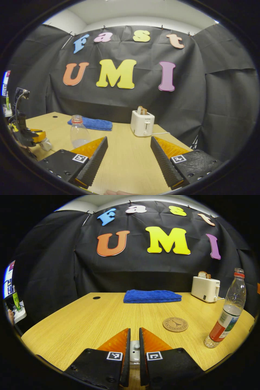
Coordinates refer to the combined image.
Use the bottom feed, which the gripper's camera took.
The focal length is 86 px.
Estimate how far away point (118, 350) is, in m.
0.076
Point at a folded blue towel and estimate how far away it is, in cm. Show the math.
Location: (152, 296)
Edges: (124, 296), (182, 296)
Apparent span = 182 − 124 = 58 px
Physical span ≈ 33.9 cm
Distance from the camera = focal length × physical span ÷ apparent span = 86 × 33.9 ÷ 58 = 50.3 cm
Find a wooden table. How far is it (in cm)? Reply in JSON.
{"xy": [77, 322], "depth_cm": 25.1}
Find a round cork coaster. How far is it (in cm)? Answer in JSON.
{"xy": [175, 324], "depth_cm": 25.0}
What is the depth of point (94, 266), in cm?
63.8
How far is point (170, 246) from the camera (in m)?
0.521
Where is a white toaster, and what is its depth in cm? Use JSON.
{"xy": [205, 289], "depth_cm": 39.3}
